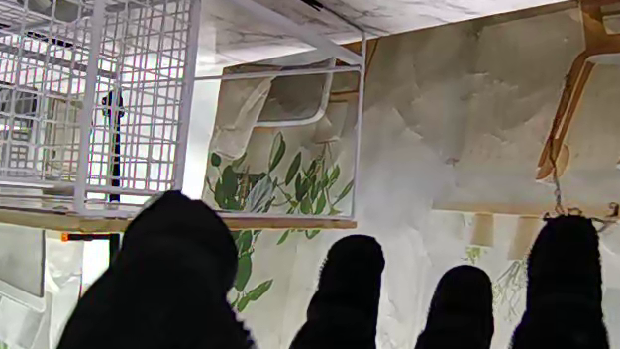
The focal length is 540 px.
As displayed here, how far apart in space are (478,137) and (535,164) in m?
0.089

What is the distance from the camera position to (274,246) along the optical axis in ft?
2.972

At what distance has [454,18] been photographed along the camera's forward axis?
441 millimetres

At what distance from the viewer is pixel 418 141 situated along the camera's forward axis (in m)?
0.712

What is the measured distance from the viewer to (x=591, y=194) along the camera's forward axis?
512mm

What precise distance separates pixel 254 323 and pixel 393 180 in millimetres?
347

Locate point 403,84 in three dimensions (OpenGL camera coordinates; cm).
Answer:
(13.6, 12.7, -76.0)

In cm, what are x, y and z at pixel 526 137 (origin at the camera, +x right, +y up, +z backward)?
(24.9, 4.3, -58.8)

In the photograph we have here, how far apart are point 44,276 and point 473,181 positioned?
1432 mm

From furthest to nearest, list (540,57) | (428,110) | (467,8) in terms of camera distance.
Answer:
1. (428,110)
2. (540,57)
3. (467,8)

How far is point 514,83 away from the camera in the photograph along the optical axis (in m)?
0.620

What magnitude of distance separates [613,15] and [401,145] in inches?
12.20

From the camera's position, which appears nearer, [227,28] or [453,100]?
[227,28]

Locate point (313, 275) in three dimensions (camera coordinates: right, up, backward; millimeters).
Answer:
(10, -148, -813)

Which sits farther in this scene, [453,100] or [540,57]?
[453,100]

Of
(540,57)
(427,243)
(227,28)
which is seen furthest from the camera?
(427,243)

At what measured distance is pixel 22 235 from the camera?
5.970ft

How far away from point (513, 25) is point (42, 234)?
1.519m

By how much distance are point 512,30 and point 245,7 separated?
38.8 centimetres

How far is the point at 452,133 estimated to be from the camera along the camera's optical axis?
670 millimetres

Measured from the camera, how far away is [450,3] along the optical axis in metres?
0.408

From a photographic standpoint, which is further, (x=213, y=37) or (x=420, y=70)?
(x=420, y=70)

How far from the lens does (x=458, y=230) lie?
0.626 meters
